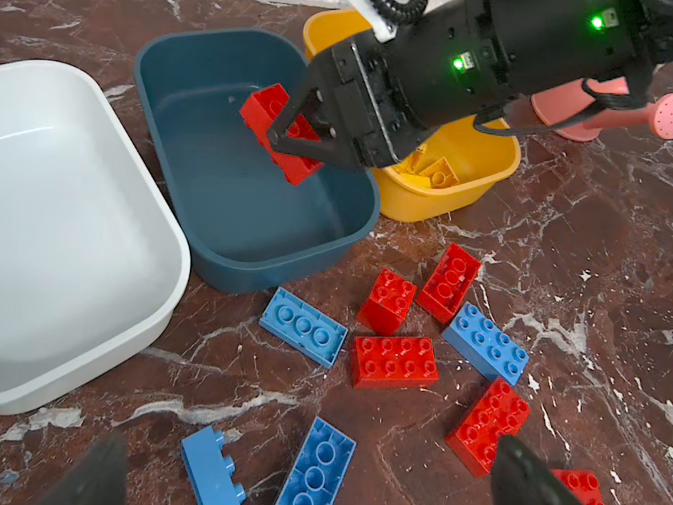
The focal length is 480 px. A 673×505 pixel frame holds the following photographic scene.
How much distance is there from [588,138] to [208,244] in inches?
19.74

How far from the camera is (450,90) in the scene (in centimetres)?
23.7

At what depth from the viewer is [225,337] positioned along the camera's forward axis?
0.372 metres

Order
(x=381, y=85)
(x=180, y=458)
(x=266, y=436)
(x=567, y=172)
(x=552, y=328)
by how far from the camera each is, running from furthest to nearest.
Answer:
1. (x=567, y=172)
2. (x=552, y=328)
3. (x=266, y=436)
4. (x=180, y=458)
5. (x=381, y=85)

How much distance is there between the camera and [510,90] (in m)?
0.229

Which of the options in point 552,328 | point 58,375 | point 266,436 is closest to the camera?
point 58,375

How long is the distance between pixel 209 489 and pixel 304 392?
0.319ft

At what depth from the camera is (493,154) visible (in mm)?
500

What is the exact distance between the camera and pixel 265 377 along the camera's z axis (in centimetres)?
36.7

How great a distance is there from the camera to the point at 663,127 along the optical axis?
19.27 inches

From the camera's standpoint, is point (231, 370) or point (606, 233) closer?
point (231, 370)

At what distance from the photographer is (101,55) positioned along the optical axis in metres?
0.473

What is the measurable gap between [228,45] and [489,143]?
28.6 cm

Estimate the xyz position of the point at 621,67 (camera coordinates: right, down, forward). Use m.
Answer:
(0.123, -0.076, 0.207)

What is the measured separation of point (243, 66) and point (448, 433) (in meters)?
0.369

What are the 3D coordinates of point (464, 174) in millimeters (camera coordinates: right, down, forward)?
(138, -82, 526)

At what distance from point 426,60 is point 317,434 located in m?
0.242

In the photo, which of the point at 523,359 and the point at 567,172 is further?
the point at 567,172

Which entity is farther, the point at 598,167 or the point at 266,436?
the point at 598,167

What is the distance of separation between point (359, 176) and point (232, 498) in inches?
9.53

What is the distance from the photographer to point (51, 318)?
0.338m

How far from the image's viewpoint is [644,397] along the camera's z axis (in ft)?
1.494

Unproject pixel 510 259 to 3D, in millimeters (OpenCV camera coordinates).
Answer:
(171, 4, 490)
